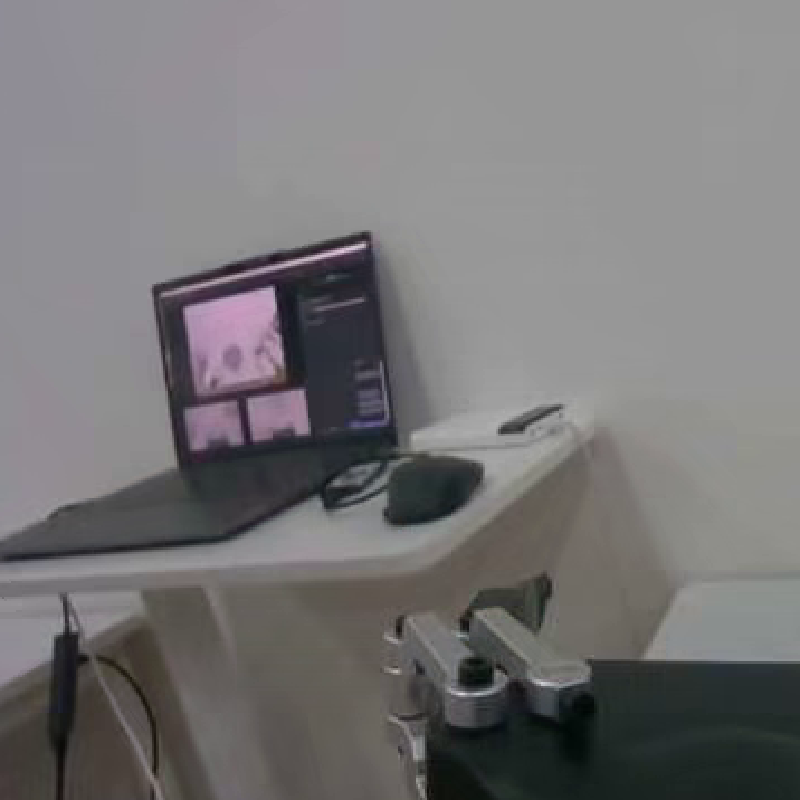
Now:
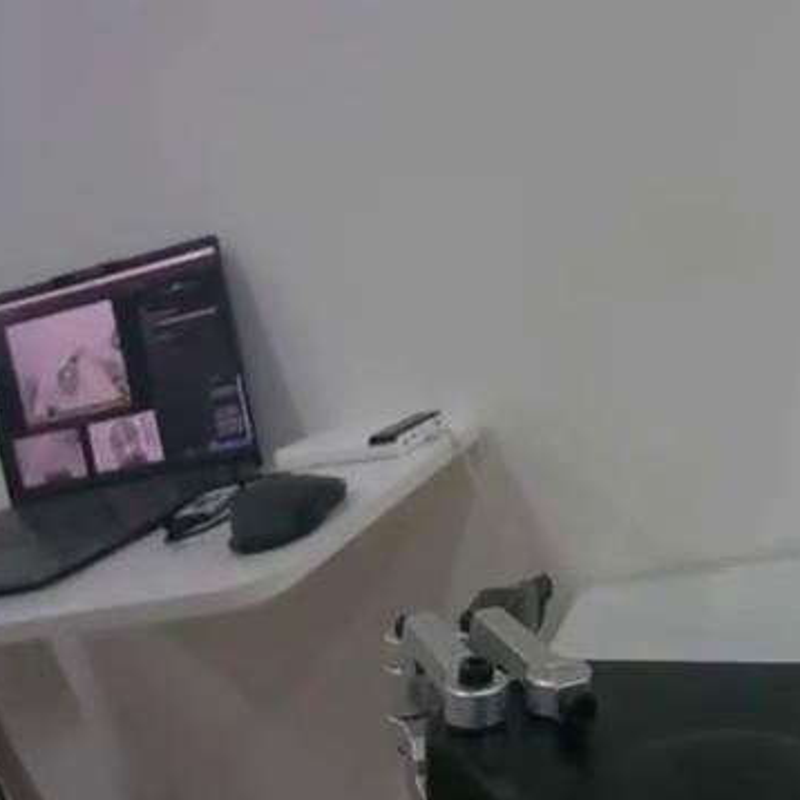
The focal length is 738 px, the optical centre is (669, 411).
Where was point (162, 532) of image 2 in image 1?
[318, 500]
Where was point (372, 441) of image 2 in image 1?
[501, 429]
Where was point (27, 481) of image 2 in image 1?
[193, 446]
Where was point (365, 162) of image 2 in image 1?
[509, 167]
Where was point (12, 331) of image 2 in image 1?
[189, 311]
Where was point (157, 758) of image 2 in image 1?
[281, 707]
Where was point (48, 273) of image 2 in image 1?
[221, 261]
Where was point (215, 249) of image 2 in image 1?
[368, 244]
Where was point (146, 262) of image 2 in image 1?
[307, 254]
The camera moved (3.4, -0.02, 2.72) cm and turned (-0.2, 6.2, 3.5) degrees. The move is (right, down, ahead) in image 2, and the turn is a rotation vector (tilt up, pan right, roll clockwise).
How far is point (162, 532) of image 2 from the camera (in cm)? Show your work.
Same point in image 1: (318, 500)
Lens distortion: small
Corrected for the turn = (318, 500) rotated by (0.2, -6.2, -3.5) degrees = (221, 528)
Shift in x = 221 − 162 = 59 px
Pixels from centre = 221 − 669 = -448 px
Depth = (focal length × move right − pixels from centre × move ahead) / shift = (738 × 3.4 − (-448) × 2.72) / 59 = (2509.2 − (-1218.56)) / 59 = 3727.76 / 59 = 63.2 cm
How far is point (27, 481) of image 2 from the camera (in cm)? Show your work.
Same point in image 1: (193, 446)
Lens distortion: too large to triangulate
Depth ≈ 84.5 cm
